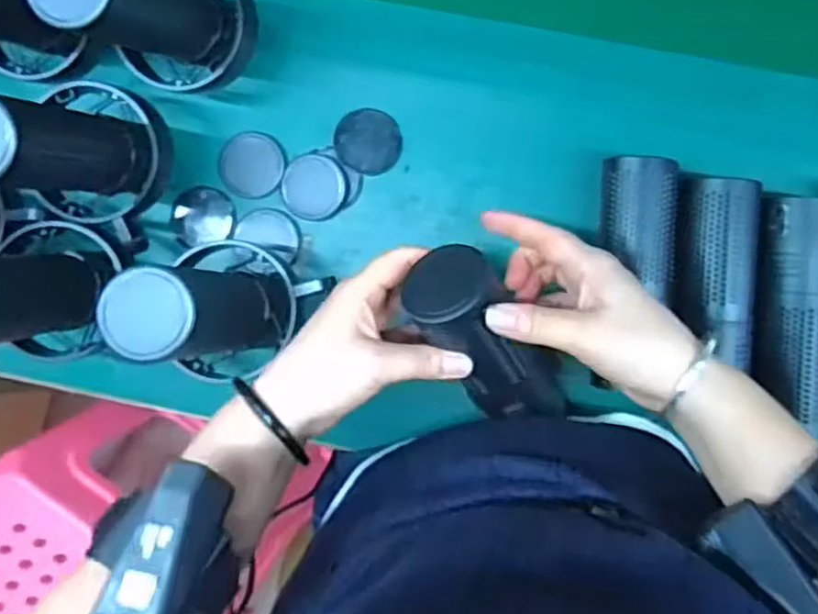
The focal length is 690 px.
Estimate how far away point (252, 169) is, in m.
0.548
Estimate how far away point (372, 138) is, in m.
0.528
